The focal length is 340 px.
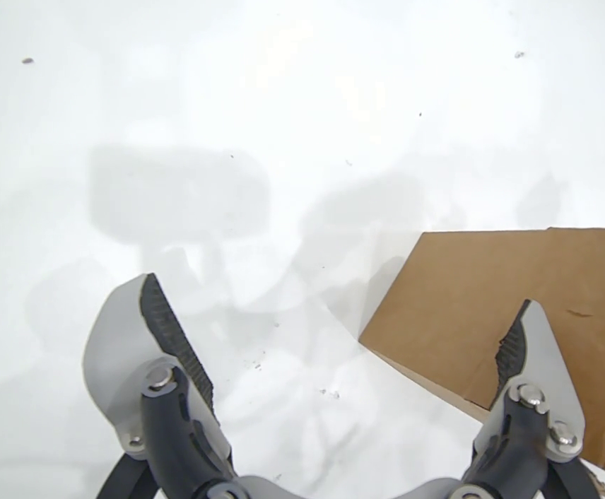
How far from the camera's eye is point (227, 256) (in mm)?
160

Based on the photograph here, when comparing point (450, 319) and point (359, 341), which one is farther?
point (359, 341)

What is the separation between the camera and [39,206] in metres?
0.134

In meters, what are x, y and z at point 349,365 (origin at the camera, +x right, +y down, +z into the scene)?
(0.026, 0.066, 0.186)

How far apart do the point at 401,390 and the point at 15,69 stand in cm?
23.4

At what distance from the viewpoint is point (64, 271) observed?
0.451 ft

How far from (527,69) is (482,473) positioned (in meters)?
0.276

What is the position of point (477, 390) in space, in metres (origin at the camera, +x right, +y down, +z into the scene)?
(0.064, 0.051, 0.112)

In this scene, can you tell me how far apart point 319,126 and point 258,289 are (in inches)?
3.41

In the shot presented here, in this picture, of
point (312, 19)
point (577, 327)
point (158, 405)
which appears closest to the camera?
point (158, 405)

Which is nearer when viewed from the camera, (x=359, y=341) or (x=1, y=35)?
(x=1, y=35)

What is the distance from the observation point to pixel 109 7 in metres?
0.143

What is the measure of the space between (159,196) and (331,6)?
12.7cm

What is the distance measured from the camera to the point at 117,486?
0.076 metres

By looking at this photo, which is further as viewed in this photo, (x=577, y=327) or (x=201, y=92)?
(x=201, y=92)

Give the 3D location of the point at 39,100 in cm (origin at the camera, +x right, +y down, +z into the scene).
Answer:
(-9.5, -5.4, 13.5)

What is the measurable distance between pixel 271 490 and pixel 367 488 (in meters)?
0.178

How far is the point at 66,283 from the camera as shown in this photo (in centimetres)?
13.8

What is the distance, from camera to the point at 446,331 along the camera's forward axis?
140mm

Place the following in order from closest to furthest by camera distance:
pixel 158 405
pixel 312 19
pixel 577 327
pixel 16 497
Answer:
pixel 158 405 → pixel 577 327 → pixel 16 497 → pixel 312 19

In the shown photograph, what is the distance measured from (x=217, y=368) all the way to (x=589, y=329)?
15.1cm

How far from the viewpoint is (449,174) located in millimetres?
208

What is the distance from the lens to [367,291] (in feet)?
0.619
